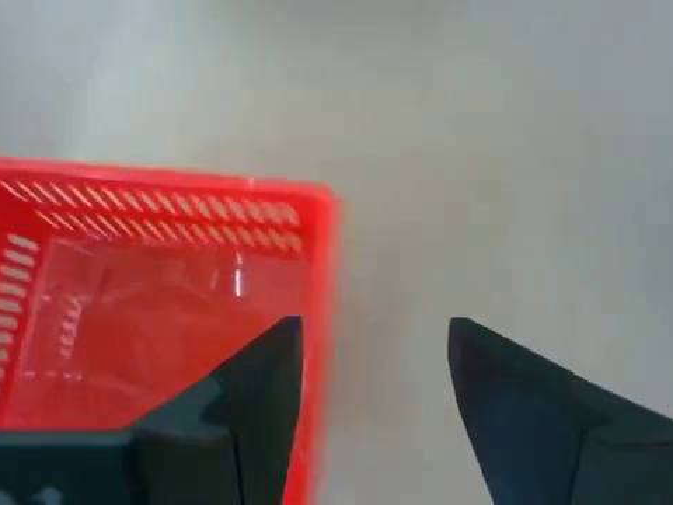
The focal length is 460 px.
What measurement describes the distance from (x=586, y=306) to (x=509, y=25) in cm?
17.8

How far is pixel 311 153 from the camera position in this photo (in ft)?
0.85

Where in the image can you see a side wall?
[310, 281]

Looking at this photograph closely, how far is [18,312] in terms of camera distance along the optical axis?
22.1 centimetres

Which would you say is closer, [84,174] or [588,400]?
[588,400]

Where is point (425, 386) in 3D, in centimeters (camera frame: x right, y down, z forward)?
(4.3, 6.5, 21.9)

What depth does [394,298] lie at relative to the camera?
232mm

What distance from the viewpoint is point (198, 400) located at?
0.07 meters

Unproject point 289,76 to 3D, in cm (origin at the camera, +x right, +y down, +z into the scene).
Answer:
(-2.8, -10.6, 27.4)

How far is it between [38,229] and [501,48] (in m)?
0.28

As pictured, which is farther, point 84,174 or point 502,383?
point 84,174

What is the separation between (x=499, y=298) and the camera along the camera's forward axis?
232 mm

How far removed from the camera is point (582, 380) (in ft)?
0.24

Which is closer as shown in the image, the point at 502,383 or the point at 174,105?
the point at 502,383

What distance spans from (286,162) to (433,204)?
3.36 inches

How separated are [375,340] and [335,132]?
0.394ft

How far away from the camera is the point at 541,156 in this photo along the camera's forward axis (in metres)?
0.26

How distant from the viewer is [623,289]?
23.2 centimetres
